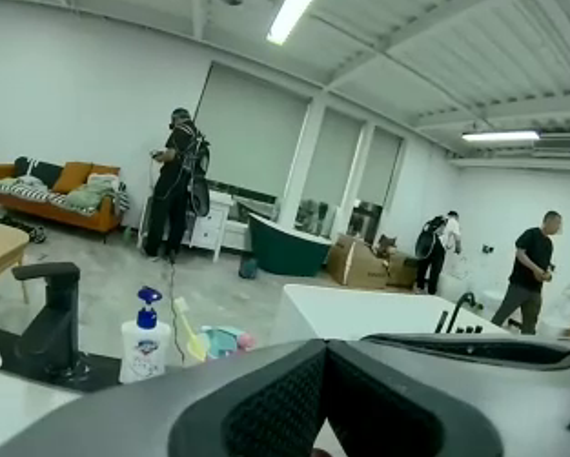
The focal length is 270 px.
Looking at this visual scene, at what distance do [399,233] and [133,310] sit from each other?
4.115 m

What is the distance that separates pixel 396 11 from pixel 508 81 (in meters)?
1.459

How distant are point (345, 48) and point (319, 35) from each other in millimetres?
341

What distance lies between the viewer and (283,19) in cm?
199.4

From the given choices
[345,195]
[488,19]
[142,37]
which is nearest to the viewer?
[488,19]

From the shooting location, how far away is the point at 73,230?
291.9cm

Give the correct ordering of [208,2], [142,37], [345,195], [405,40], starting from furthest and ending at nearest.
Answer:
[345,195], [142,37], [208,2], [405,40]

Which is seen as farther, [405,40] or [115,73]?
[115,73]

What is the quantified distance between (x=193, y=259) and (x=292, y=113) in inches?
98.75

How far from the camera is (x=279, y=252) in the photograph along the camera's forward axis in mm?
3373

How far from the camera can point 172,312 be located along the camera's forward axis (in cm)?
199.9

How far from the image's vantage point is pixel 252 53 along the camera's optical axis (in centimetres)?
326.1

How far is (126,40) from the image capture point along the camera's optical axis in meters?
2.969

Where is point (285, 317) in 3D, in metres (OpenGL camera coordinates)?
(-0.005, -0.485, -1.465)

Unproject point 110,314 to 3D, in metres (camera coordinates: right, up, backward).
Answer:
(-1.201, -0.592, -1.724)

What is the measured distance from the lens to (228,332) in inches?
12.26

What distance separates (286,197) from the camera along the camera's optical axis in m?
4.084

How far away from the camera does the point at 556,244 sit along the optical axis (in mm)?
2781

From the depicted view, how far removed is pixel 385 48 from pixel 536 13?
142.1cm

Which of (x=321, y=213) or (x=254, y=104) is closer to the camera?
(x=254, y=104)

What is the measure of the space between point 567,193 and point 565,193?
2.8 centimetres

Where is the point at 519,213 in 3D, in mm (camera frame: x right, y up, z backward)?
(3623, 178, -3371)

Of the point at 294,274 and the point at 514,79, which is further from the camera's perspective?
the point at 294,274
